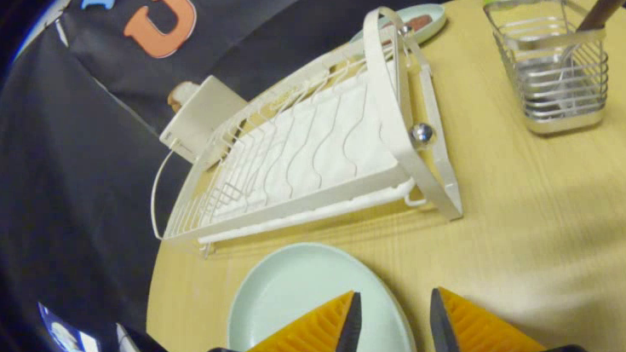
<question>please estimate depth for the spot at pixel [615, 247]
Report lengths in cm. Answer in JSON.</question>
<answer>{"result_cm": 7.9}</answer>
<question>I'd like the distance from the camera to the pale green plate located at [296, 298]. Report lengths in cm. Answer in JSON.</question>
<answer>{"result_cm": 22.7}</answer>
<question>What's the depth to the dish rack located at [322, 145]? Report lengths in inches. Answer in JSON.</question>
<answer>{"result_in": 13.6}</answer>
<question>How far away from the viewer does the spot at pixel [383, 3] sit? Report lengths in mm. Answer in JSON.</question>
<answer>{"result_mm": 576}</answer>
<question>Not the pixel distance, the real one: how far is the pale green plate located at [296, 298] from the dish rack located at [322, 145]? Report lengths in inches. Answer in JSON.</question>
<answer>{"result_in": 8.3}</answer>
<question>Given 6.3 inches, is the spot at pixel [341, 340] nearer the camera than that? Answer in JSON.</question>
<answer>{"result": true}</answer>
